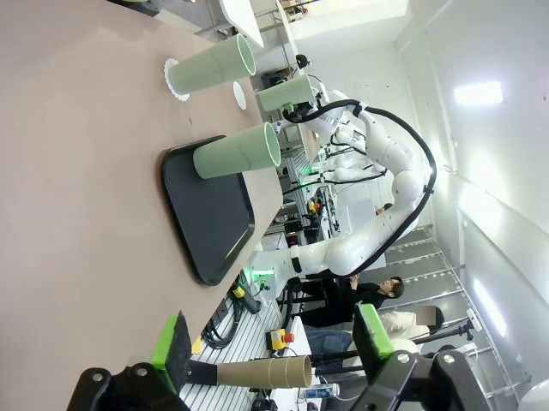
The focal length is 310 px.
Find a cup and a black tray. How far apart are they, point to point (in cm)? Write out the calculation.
Cup: at (249, 150), depth ≈ 55.2 cm
Black tray: at (212, 211), depth ≈ 63.3 cm
Difference in the image plane ≈ 13.8 cm
Depth difference = 63.3 - 55.2 = 8.1 cm
Total distance = sqrt(difference in the image plane^2 + depth difference^2) = sqrt(13.8^2 + 8.1^2) = 16.0 cm
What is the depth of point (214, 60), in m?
0.519
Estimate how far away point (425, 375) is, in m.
0.081
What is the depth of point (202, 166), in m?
0.592
